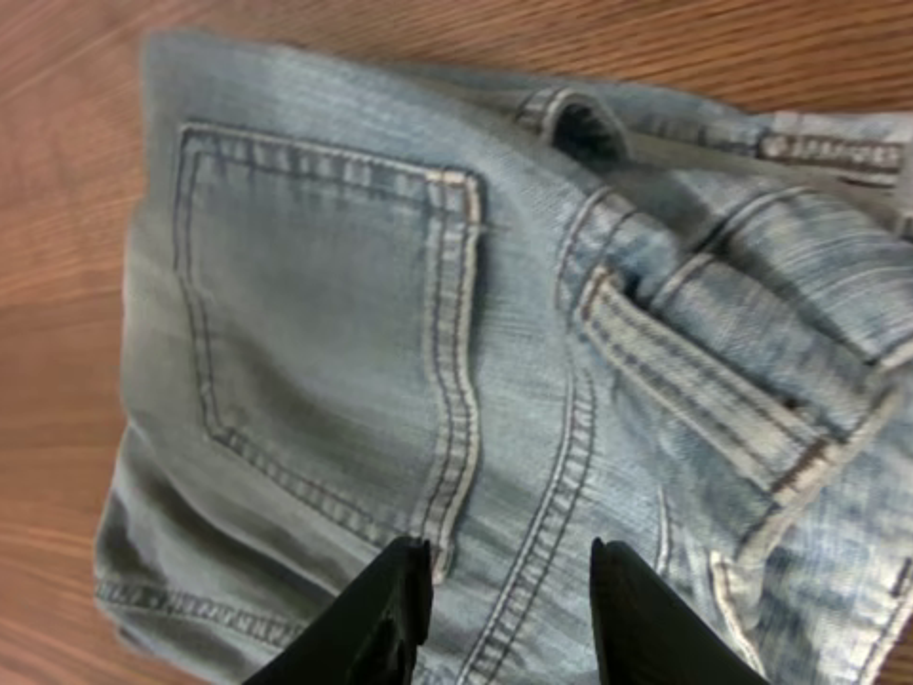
Horizontal alignment with the denim requires moving which way, left or right? Answer in a sentence. The denim is positioned to the gripper's right.
Ignoring left-right and up-down, how far ahead of the fingers along the gripper's pointing direction is the denim? Answer in cm. Roughly is fine. Answer in a sentence. Along where the gripper points, the separation between its tips and the denim is 10 centimeters.
